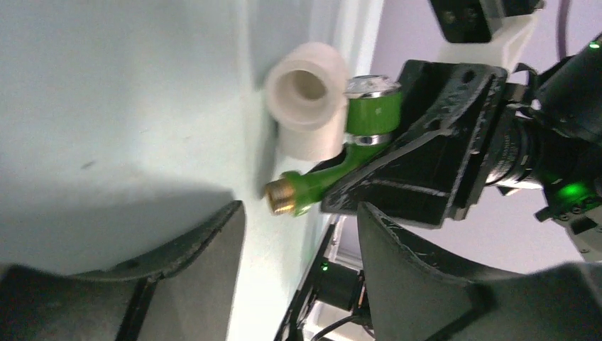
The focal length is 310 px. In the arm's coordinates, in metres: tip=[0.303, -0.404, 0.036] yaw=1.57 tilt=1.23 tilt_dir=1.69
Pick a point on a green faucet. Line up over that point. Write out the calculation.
Green faucet: pixel (295, 191)
Where the gripper would land: (246, 193)
Error right in the image ≈ 0.018 m
Error up in the image ≈ -0.011 m
Image right, in the arm's axes = (cos(yaw), sin(yaw)) = (cos(1.57), sin(1.57)) = (0.001, 1.000)
Image up, in the arm's axes = (-sin(yaw), cos(yaw)) = (-1.000, 0.001)
Move = error right * image right + error up * image up = 0.018 * (0.001, 1.000) + (-0.011) * (-1.000, 0.001) = (0.011, 0.018) m
New position = tip + move = (0.303, -0.404) + (0.011, 0.018) = (0.314, -0.386) m
Length of the move = sqrt(0.011^2 + 0.018^2) = 0.021 m
Lined up already (within 0.02 m)? 0.021 >= 0.02, so no
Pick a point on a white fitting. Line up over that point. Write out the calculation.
White fitting: pixel (306, 83)
Where the gripper would land: (246, 193)
Error right in the image ≈ 0.041 m
Error up in the image ≈ 0.043 m
Image right, in the arm's axes = (cos(yaw), sin(yaw)) = (cos(1.57), sin(1.57)) = (0.001, 1.000)
Image up, in the arm's axes = (-sin(yaw), cos(yaw)) = (-1.000, 0.001)
Move = error right * image right + error up * image up = 0.041 * (0.001, 1.000) + 0.043 * (-1.000, 0.001) = (-0.043, 0.041) m
New position = tip + move = (0.303, -0.404) + (-0.043, 0.041) = (0.260, -0.363) m
Length of the move = sqrt((-0.043)^2 + 0.041^2) = 0.059 m
Lined up already (within 0.02 m)? 0.059 >= 0.02, so no
